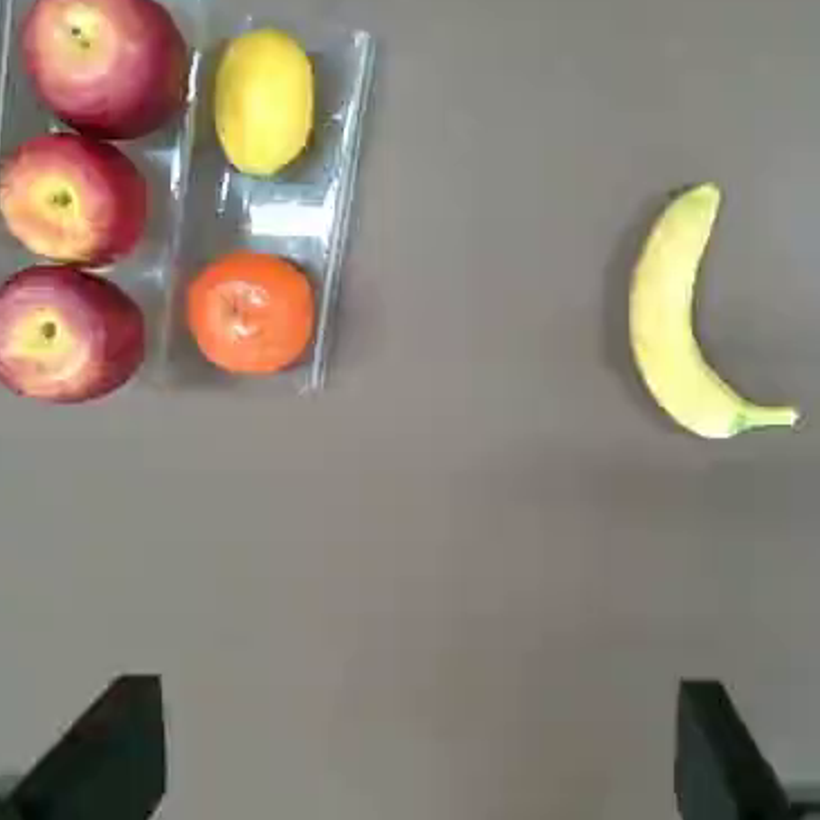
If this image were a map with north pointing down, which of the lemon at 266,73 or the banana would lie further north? the banana
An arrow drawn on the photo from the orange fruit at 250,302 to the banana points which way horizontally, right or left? right
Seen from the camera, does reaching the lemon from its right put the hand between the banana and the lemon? yes
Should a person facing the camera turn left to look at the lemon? no
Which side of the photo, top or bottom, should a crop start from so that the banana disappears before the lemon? bottom
